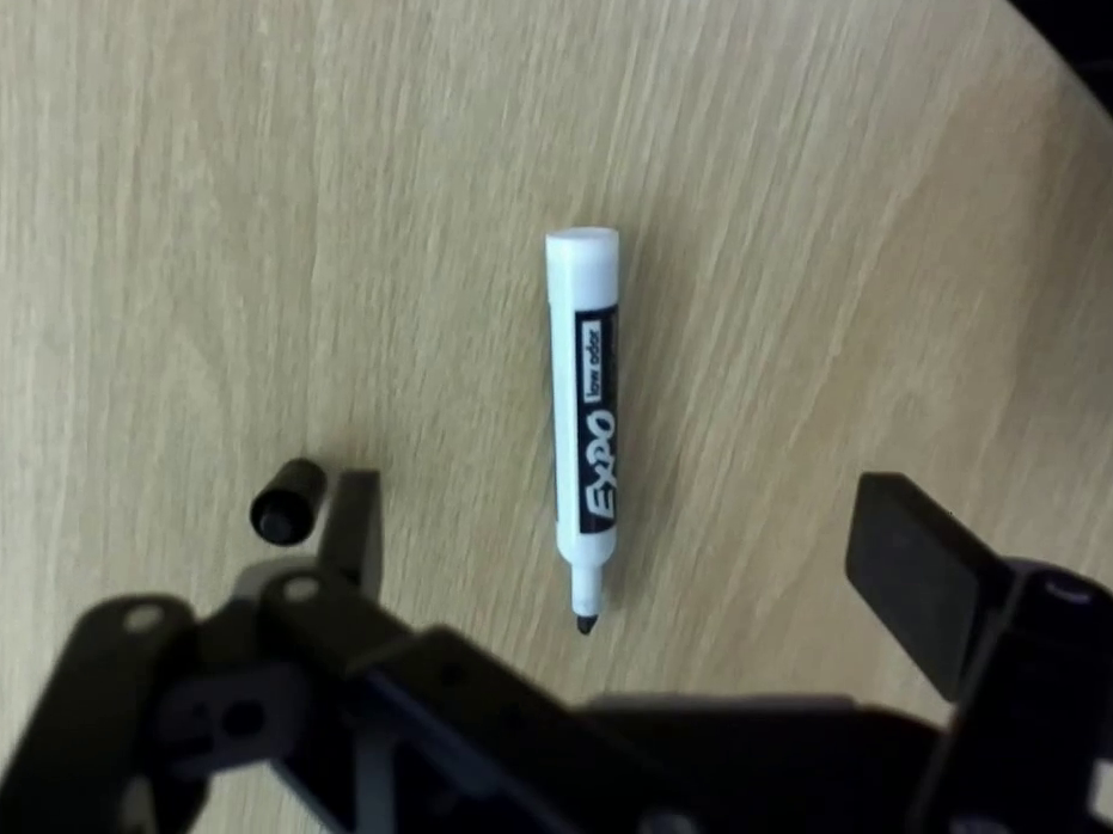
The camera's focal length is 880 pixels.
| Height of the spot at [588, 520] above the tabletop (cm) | 1.7 |
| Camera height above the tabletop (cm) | 23.6 |
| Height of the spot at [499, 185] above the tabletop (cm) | 0.0 |
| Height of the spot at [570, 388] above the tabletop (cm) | 1.8 |
